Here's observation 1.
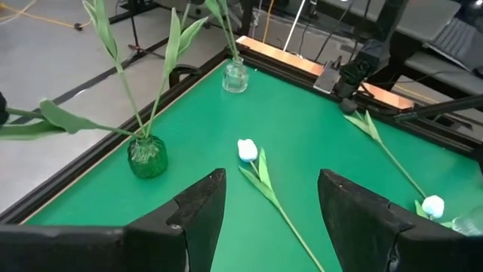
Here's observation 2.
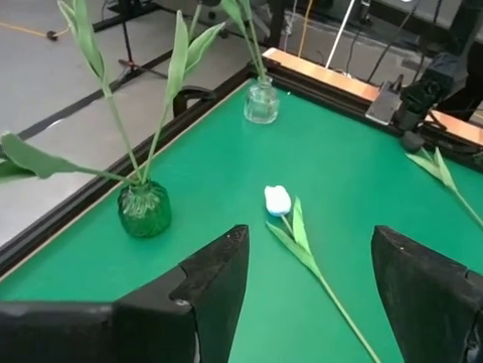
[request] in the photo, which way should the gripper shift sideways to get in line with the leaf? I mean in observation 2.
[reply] left
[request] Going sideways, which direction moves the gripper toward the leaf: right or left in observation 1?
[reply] left
